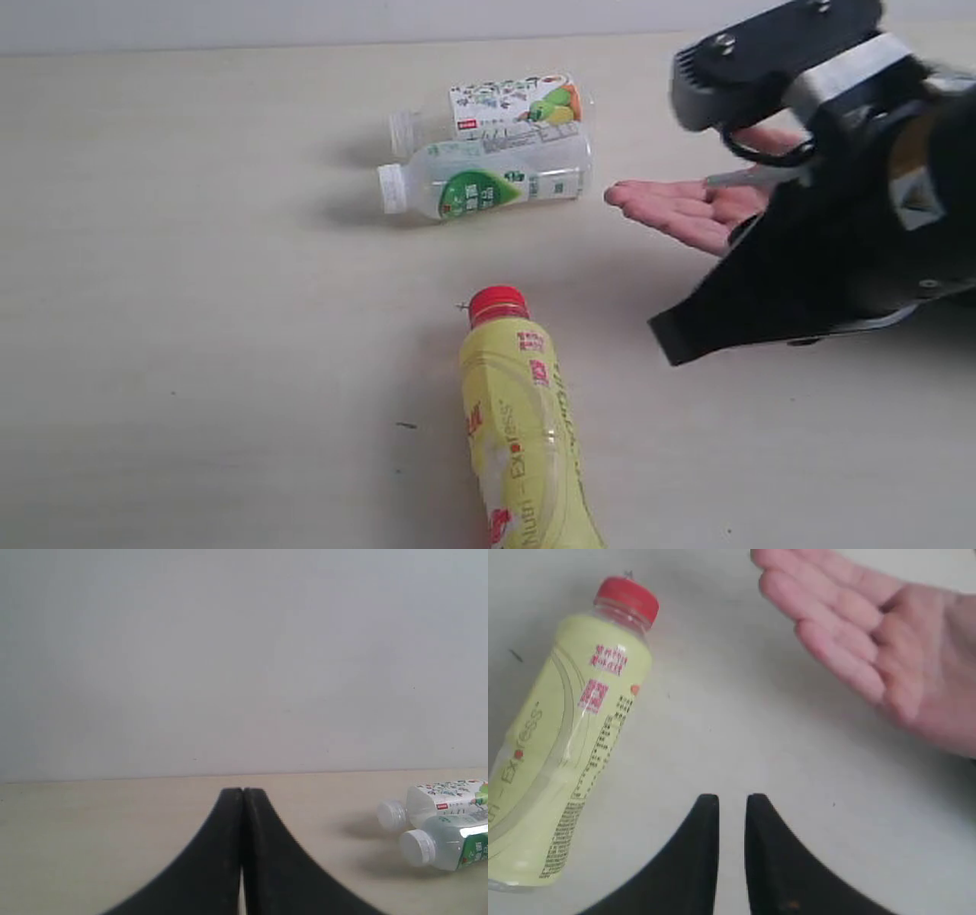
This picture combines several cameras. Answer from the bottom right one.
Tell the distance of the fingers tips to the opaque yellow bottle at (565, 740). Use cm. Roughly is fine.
13cm
